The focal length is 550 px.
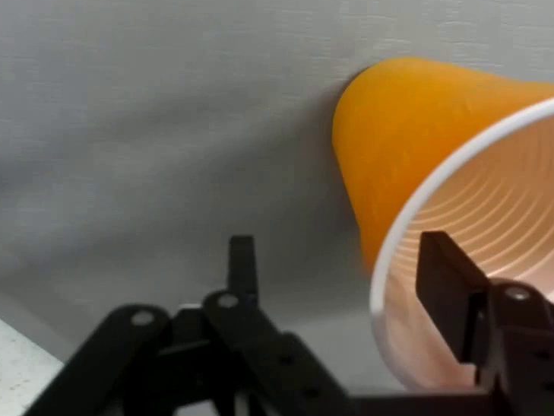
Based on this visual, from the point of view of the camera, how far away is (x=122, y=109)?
223 mm

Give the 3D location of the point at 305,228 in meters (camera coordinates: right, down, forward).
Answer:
(0.013, 0.010, 0.260)

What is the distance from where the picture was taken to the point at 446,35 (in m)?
0.23

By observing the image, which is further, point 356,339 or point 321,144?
point 356,339

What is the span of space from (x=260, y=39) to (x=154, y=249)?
10.5cm

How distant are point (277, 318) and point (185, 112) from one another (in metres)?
0.12

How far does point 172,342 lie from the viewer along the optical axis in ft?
0.38

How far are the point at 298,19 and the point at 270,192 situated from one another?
7.5 cm

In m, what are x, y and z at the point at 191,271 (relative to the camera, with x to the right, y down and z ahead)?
(-0.041, 0.030, 0.262)

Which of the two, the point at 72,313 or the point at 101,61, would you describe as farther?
the point at 72,313

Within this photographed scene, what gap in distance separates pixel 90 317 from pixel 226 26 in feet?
0.50

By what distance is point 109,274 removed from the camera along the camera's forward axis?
257mm

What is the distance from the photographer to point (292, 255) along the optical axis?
26.6 cm

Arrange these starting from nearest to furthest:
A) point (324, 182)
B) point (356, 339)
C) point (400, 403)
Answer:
point (400, 403), point (324, 182), point (356, 339)

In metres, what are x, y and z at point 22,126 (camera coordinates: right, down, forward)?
(-0.104, -0.033, 0.220)

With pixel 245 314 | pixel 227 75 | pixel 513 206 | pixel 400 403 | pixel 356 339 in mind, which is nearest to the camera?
pixel 400 403

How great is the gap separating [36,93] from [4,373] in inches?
5.98

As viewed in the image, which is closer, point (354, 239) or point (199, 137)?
point (199, 137)

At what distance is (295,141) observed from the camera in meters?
0.24

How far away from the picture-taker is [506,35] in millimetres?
233

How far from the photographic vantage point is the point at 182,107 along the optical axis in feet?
0.74

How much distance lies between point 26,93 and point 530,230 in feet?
0.64

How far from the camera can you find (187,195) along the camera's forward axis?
0.24 meters
